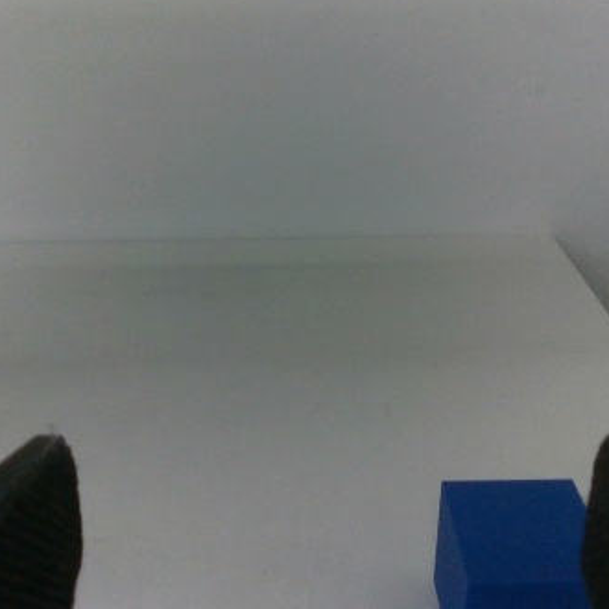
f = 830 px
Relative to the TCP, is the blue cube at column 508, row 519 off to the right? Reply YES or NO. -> YES.
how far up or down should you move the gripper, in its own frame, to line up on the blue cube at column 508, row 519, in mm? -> Down 106 mm.
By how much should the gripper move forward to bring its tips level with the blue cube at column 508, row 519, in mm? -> 145 mm.
